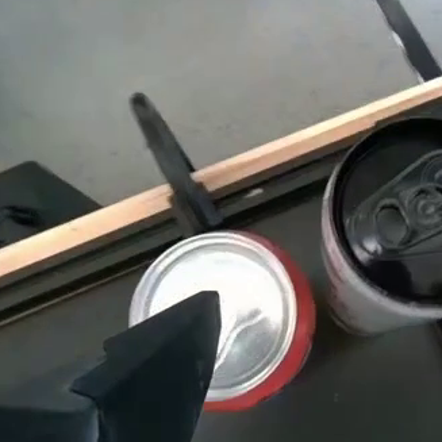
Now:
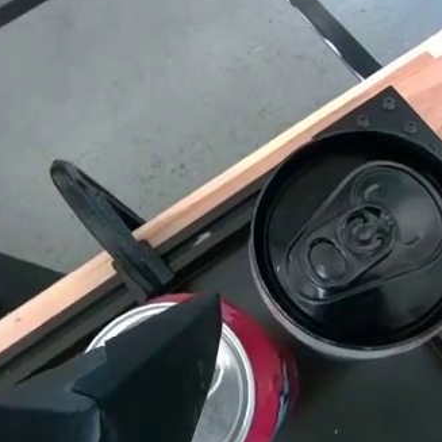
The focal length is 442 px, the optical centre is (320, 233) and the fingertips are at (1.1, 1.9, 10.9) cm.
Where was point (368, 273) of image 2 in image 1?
[424, 243]
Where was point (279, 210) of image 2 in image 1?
[357, 172]
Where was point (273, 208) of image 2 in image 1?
[353, 169]
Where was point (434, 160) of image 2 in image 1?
out of view
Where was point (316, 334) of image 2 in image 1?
[372, 282]
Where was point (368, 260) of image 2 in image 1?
[427, 231]
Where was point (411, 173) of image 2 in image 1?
out of view
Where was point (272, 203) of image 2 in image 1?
[353, 164]
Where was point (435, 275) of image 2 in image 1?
out of view
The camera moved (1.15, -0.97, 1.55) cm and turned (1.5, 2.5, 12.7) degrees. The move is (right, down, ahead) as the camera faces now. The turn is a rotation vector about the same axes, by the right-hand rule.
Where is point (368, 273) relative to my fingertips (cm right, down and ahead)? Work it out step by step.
Same point in image 1: (424, 243)
Lens distortion: small
With the camera's turn undone = (424, 243) rotated by (-1.5, -2.5, -12.7) degrees = (405, 234)
Shift in y = 234 - 273 = -39 px
Pixels from centre = 234 - 233 = 1 px
Depth = (focal length * move down - pixels from centre * move ahead) / shift = (442 * (-0.97) - 1 * 1.55) / (-39) = (-428.74 - 1.55) / (-39) = -430.29 / (-39) = 11.0 cm
Right of the camera = (x - centre x) * depth / focal length = (368 - 320) * 11.0 / 442 = 1.2 cm
Down from the camera = (y - centre y) * depth / focal length = (273 - 233) * 11.0 / 442 = 1.0 cm
From the fingertips = (right, down, depth) - fingertips = (1.2, 1.0, 11.0) - (1.1, 1.9, 10.9) = (0.1, -0.9, 0.1) cm
Would the fingertips close on that exact spot? yes
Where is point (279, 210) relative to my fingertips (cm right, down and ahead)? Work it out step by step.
Same point in image 1: (357, 172)
Lens distortion: small
With the camera's turn undone = (357, 172) rotated by (-1.5, -2.5, -12.7) degrees = (325, 179)
Shift in x = 325 - 279 = 46 px
Pixels from centre = 325 - 320 = 5 px
Depth = (focal length * move right - pixels from centre * move ahead) / shift = (442 * 1.15 - 5 * 1.55) / 46 = (508.3 - 7.75) / 46 = 500.55 / 46 = 10.9 cm
Right of the camera = (x - centre x) * depth / focal length = (279 - 320) * 10.9 / 442 = -1.0 cm
Down from the camera = (y - centre y) * depth / focal length = (210 - 233) * 10.9 / 442 = -0.6 cm
From the fingertips = (right, down, depth) - fingertips = (-1.0, -0.6, 10.9) - (1.1, 1.9, 10.9) = (-2.1, -2.5, 0.0) cm
Would the fingertips close on that exact spot? no
